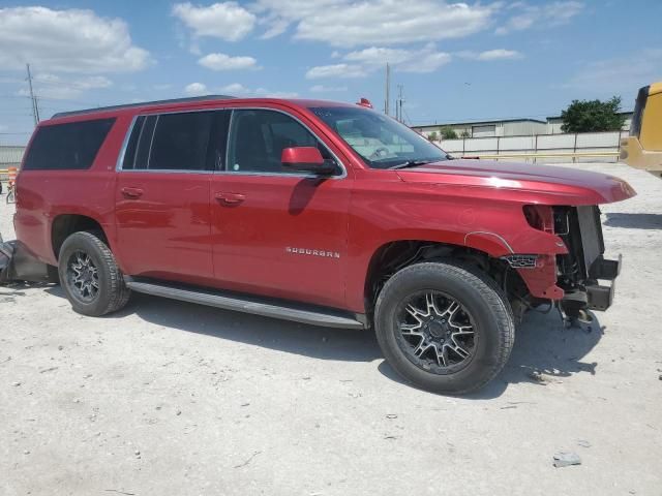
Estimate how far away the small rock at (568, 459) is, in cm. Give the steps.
Opposite edges: (552, 462), (580, 458)
Physical size ≈ 15.2 cm
Size in the image = √((580 - 552)² + (462 - 458)²) = 28 px
Focal length ≈ 560 px
Distance = focal length × physical size / size in the image = 560 × 15.2 / 28 = 304.0 cm
